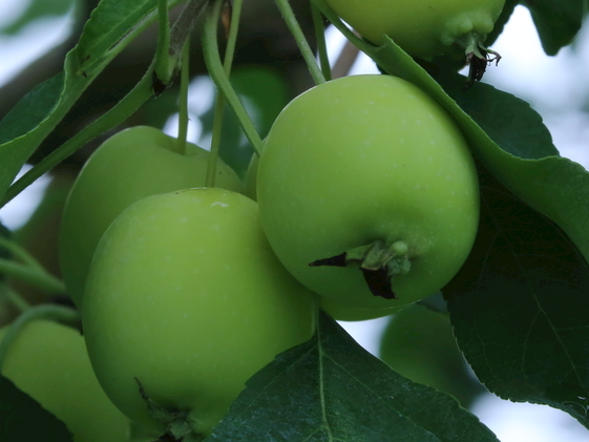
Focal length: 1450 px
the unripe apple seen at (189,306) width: 4 centimeters.
